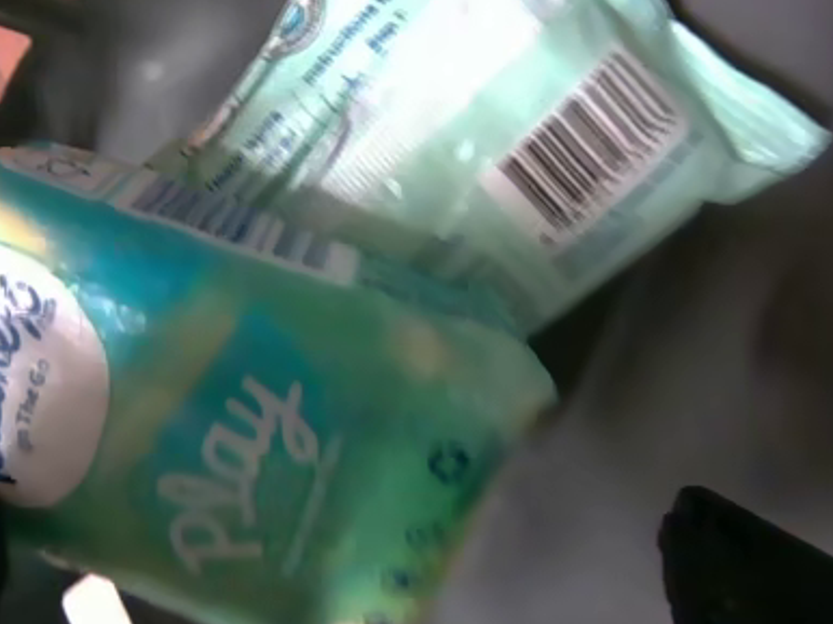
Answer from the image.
Input: How does the arm need to move the fingertips, in the gripper frame, to reach the teal tissue pack at (214,432)?
Output: Left by 1.2 cm / up by 1.9 cm / back by 0.4 cm.
Input: How far is the pale green wipes pack at (495,65) from the end of the gripper fingers?
a: 6.8 cm
b: 10.1 cm
Output: a
